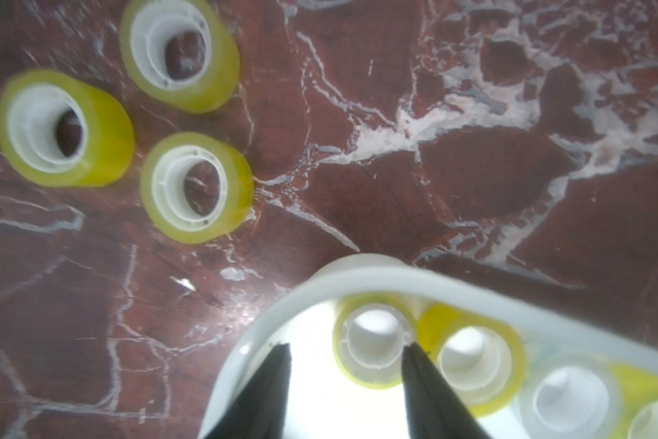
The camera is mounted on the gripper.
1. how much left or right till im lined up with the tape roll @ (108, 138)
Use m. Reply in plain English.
0.112 metres to the left.
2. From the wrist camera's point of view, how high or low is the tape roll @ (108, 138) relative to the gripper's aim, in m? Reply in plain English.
Jog 0.067 metres up.
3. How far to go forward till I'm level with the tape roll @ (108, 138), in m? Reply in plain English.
About 0.055 metres.
